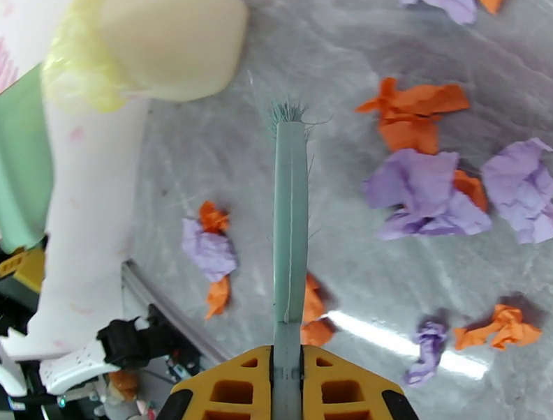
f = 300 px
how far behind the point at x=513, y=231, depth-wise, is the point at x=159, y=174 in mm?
Around 381 millimeters

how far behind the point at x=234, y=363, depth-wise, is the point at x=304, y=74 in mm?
Around 236 millimeters

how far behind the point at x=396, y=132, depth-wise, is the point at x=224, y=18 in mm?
Around 109 millimeters

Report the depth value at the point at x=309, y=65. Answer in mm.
Around 307 millimeters

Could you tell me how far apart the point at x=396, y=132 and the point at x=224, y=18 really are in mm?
Around 291 millimeters

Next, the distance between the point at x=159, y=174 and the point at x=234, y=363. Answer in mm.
Around 536 millimeters

